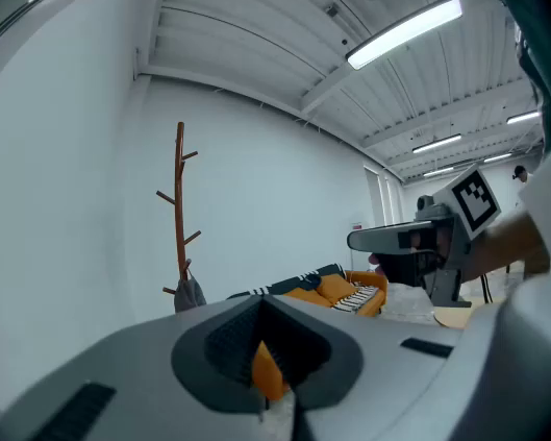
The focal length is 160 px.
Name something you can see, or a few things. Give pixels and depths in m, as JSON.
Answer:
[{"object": "stand", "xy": [180, 215], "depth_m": 0.561}]

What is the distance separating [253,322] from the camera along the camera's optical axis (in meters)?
0.090

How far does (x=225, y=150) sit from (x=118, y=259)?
117.6 cm

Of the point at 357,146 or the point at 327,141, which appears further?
the point at 357,146

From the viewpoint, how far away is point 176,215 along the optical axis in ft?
1.819

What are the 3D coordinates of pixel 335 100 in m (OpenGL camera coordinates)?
(0.849, 1.613, -1.784)

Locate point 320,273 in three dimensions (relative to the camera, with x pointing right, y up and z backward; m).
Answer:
(0.504, -0.589, -1.685)

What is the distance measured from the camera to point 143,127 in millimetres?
862

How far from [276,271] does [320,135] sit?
2.074 meters

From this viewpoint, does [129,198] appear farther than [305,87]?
No

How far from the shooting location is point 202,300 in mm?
500

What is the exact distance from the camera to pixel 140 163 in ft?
2.773

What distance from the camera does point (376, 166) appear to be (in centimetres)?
358.5

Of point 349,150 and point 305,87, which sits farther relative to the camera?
point 349,150

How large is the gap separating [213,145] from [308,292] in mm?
1562

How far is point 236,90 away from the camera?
131.6 cm

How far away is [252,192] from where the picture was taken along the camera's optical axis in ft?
4.478

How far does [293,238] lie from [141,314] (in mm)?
1413
